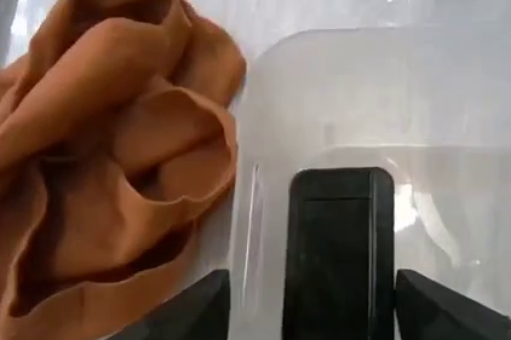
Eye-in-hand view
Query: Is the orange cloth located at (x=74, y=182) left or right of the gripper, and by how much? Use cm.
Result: left: 10.9
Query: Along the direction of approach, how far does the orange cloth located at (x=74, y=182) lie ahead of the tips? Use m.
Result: 0.085
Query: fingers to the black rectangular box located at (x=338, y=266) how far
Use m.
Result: 0.009
